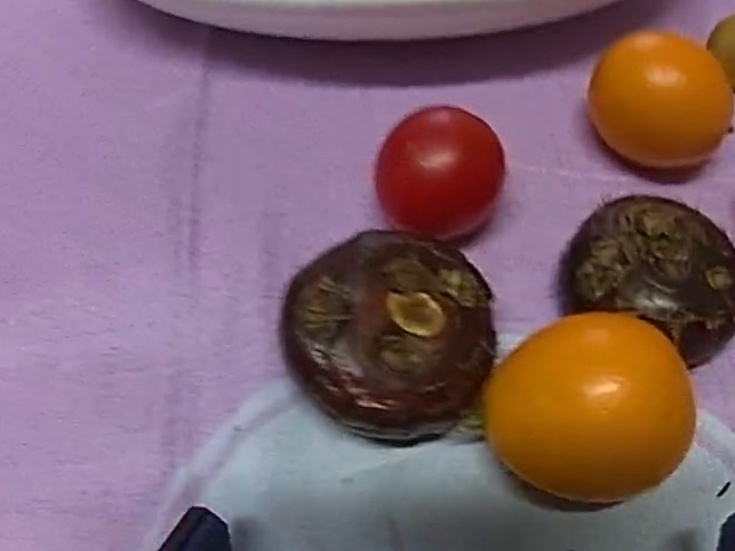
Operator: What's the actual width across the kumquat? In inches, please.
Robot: 1.5 inches
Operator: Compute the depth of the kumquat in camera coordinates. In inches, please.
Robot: 4.5 inches
